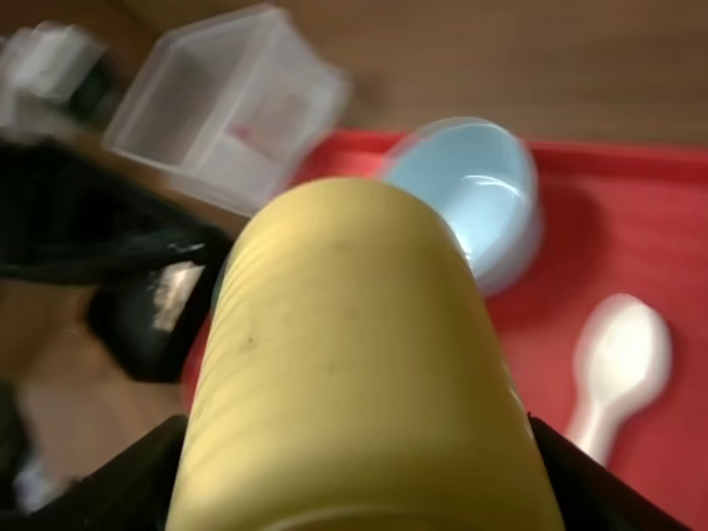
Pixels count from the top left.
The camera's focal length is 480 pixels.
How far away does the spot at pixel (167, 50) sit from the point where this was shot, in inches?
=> 26.1
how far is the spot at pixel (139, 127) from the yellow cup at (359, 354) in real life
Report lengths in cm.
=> 70.6
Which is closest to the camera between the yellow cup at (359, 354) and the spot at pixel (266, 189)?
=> yellow cup at (359, 354)
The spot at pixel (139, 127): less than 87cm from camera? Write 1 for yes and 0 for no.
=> 1
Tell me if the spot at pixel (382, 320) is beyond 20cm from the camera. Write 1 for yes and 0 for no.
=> 0
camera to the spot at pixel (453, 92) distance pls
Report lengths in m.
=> 0.408
